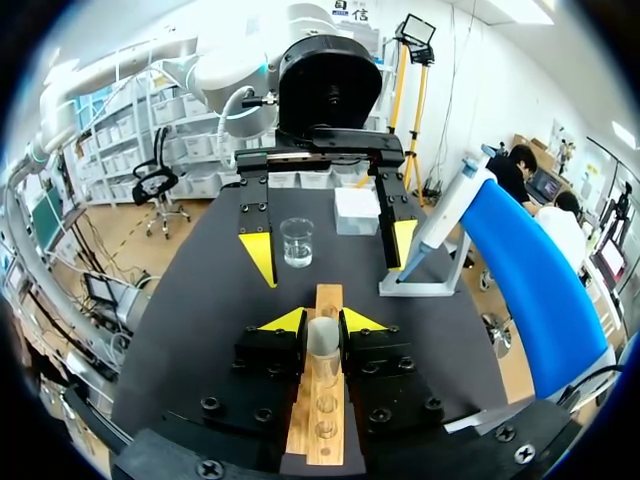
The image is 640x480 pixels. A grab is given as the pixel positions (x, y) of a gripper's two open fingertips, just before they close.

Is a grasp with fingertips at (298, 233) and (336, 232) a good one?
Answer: No

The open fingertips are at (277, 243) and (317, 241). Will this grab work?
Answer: Yes

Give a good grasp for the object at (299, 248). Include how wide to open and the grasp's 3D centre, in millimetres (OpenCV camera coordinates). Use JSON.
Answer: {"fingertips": [[276, 241], [318, 239]], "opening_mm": 84, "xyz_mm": [-53, 14, 417]}

